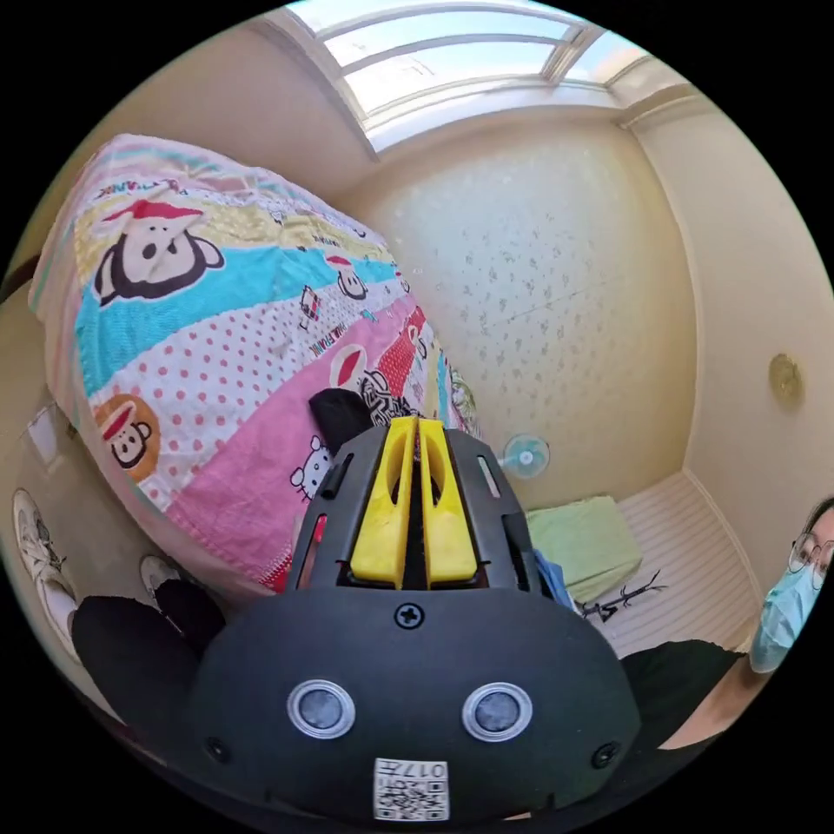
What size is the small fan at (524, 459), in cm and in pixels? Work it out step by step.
Real size ≈ 33.7 cm
Edges: (517, 477), (534, 436)
Apparent size = √((534 - 517)² + (477 - 436)²) = 44 px
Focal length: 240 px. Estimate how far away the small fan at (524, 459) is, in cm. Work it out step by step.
Distance from the camera = focal length × real size / apparent size = 240 × 33.7 / 44 = 183.8 cm
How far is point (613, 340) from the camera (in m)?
1.433
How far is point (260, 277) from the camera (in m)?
0.280
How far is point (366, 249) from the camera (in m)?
0.870
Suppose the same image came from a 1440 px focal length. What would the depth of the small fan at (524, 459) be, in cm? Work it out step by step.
Distance from the camera = focal length × real size / apparent size = 1440 × 33.7 / 44 = 1102.9 cm
